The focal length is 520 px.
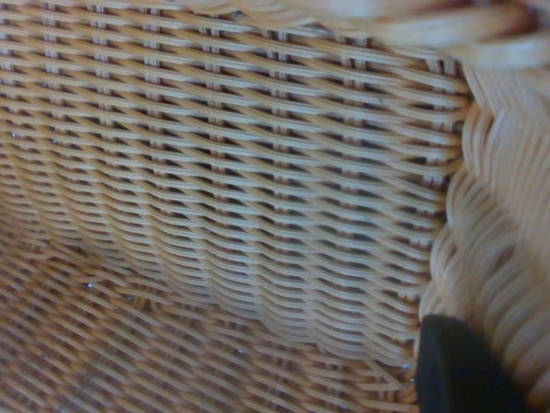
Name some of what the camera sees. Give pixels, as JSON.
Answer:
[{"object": "weave", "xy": [259, 198]}]

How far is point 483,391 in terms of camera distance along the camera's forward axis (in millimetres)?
90
